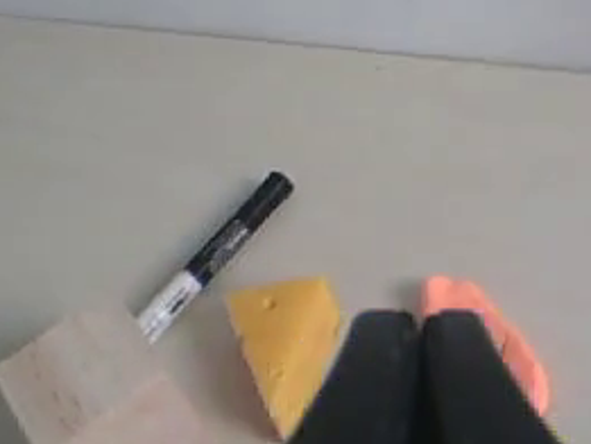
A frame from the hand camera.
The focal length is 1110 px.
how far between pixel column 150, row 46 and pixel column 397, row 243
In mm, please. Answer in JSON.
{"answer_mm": 279}
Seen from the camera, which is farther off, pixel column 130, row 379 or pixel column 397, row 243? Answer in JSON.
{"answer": "pixel column 397, row 243"}
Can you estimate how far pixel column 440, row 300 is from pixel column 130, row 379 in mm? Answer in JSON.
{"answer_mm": 149}
